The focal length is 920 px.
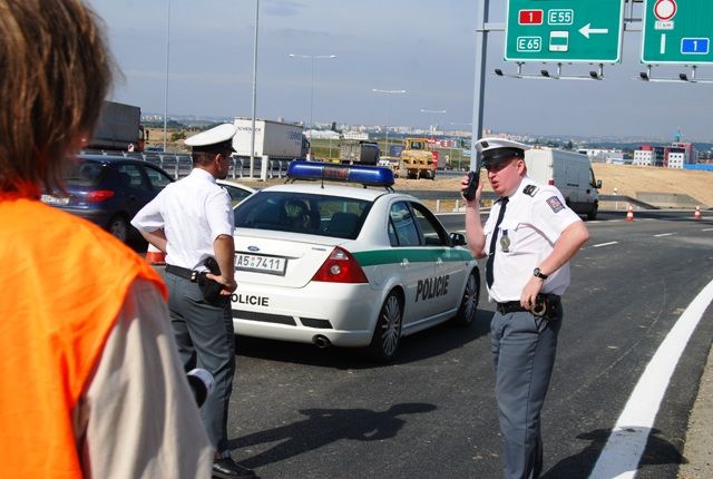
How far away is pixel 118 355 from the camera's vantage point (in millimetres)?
1347

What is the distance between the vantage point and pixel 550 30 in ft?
93.8

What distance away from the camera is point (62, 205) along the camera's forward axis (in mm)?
15086

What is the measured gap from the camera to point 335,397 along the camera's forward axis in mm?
6977

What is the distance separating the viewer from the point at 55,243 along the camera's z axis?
1.36 m

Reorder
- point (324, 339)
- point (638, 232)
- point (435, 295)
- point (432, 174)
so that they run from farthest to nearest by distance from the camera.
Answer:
point (432, 174) > point (638, 232) > point (435, 295) > point (324, 339)

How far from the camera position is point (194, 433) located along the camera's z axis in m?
1.49

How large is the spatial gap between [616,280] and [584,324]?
16.9 ft

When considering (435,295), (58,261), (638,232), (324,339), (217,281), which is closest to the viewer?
(58,261)

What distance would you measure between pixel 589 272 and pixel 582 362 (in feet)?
27.2

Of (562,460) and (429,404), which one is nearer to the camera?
(562,460)

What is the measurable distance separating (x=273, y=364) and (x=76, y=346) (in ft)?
21.7

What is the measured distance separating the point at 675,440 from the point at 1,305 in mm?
5758

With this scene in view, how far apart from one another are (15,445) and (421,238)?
791 centimetres

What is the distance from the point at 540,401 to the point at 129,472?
351cm

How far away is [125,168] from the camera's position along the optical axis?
51.4 ft

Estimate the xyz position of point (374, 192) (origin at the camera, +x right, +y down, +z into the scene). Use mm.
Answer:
(177, -456, 8906)

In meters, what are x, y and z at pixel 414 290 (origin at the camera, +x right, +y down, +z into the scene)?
(0.55, 0.48, 8.68)

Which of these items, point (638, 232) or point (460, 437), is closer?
point (460, 437)

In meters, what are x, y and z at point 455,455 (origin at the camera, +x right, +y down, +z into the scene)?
(0.61, 1.33, 5.72)

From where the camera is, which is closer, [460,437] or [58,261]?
[58,261]

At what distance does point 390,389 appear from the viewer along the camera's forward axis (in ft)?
24.0

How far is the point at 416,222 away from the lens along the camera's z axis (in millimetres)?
9172
